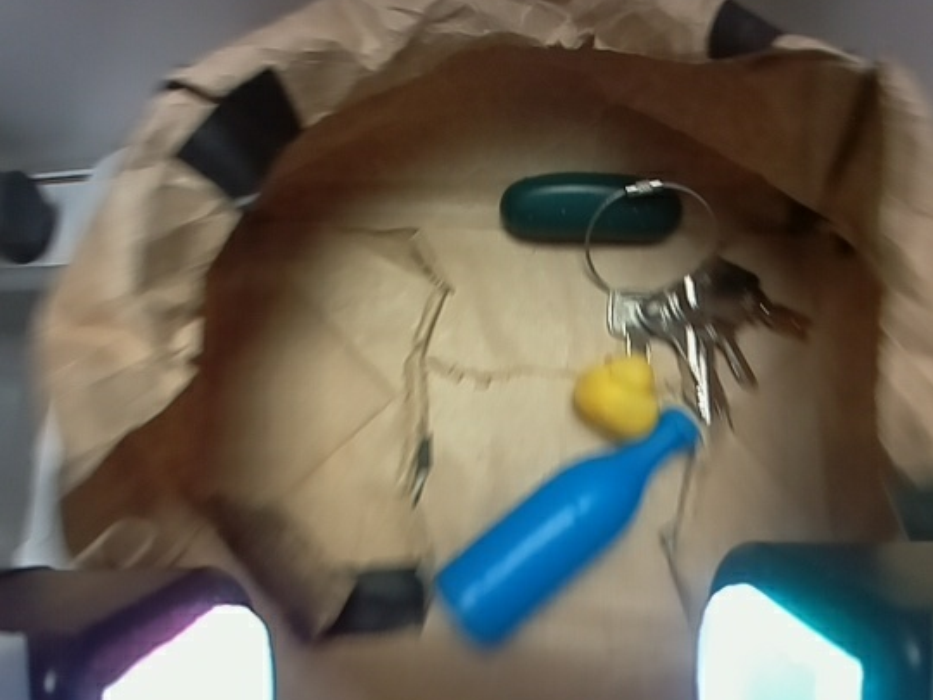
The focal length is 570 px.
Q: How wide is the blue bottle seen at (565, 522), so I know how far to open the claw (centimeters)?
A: 3.1
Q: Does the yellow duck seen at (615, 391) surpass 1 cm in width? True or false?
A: True
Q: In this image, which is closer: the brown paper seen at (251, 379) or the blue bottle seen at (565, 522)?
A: blue bottle
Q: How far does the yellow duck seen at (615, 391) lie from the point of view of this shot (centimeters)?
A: 21.0
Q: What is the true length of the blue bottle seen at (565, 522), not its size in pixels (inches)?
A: 4.6
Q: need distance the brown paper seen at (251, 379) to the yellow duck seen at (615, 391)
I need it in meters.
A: 0.149
